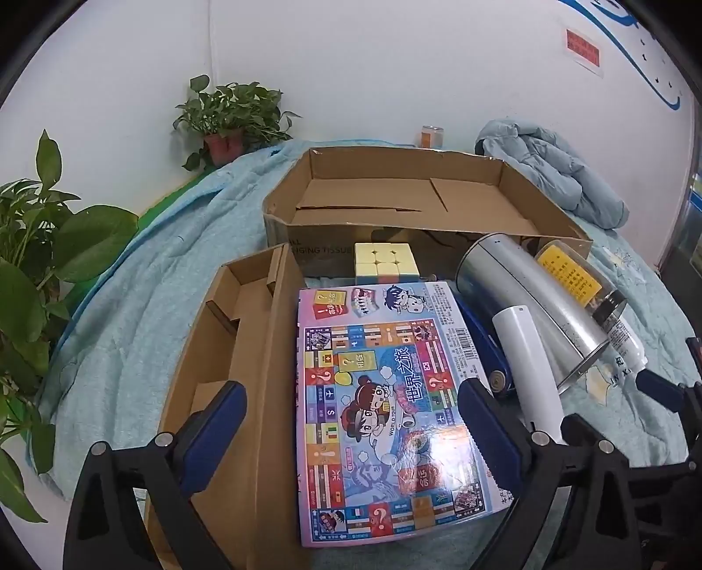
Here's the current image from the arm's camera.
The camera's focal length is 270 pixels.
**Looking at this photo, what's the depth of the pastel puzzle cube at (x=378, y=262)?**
10.6 in

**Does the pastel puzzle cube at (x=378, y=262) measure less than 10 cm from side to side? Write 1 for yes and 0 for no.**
1

